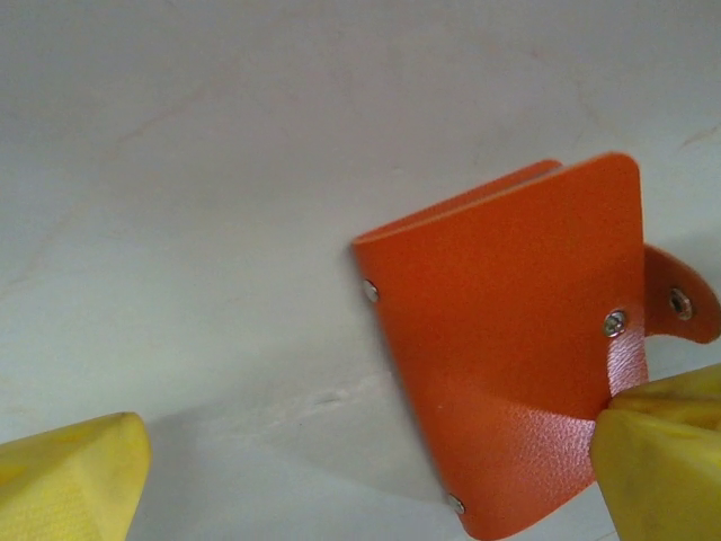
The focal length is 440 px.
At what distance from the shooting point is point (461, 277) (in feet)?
0.382

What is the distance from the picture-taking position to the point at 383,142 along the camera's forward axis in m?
0.121

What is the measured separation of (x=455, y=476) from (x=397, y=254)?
0.234ft

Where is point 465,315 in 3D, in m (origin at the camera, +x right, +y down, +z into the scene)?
(0.028, 0.012, 0.119)

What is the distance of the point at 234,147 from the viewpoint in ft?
0.368

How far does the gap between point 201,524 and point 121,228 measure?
88 millimetres

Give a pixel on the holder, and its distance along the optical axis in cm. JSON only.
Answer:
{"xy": [507, 338], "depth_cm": 12.2}

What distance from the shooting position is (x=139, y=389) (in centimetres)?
11.7

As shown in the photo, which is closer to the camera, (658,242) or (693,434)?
(693,434)

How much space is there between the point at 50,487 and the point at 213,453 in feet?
0.202

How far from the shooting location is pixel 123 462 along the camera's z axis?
0.086m

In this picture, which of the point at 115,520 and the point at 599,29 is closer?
the point at 115,520

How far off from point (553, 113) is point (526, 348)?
0.070 metres

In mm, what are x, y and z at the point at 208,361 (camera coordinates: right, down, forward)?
(-41, 25, 120)

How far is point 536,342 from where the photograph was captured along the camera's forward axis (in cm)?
12.4

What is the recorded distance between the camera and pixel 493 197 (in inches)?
4.42

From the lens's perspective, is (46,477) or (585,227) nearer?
(46,477)

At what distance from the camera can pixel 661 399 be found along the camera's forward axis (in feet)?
0.400
